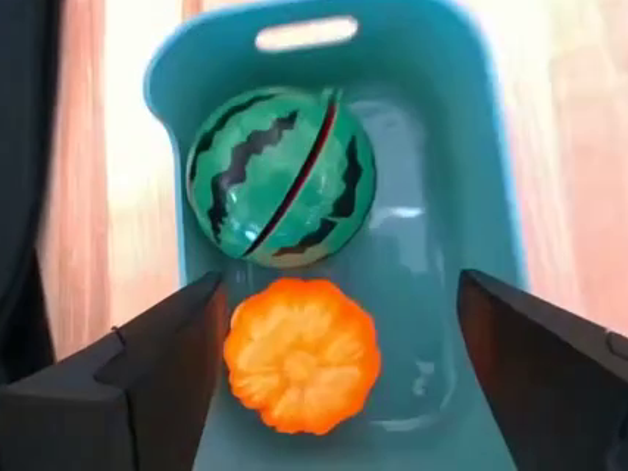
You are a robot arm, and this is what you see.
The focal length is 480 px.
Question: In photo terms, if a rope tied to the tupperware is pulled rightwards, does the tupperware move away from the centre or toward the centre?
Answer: away from the centre

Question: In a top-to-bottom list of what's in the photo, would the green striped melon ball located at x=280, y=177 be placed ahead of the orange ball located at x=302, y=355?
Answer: yes

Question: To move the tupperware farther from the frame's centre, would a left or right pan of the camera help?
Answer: left

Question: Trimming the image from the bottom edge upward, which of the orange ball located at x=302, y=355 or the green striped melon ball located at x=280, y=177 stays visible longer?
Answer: the green striped melon ball

